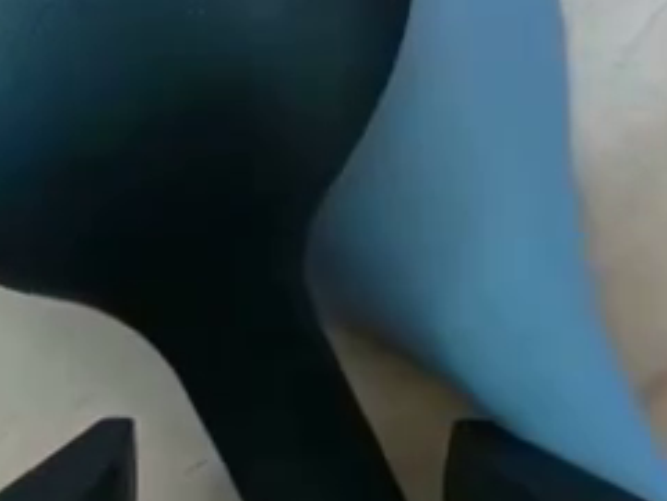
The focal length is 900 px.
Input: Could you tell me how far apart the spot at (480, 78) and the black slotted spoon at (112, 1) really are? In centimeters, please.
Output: around 4.2 centimeters
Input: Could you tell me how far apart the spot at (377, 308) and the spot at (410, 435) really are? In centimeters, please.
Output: around 1.8 centimeters
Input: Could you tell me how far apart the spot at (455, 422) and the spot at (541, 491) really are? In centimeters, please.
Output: around 2.6 centimeters
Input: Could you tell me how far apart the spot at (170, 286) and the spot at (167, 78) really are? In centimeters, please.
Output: around 2.2 centimeters
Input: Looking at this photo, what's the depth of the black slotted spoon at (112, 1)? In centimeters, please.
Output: around 8.8 centimeters
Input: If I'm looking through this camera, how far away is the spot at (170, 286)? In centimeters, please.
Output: around 9.7 centimeters
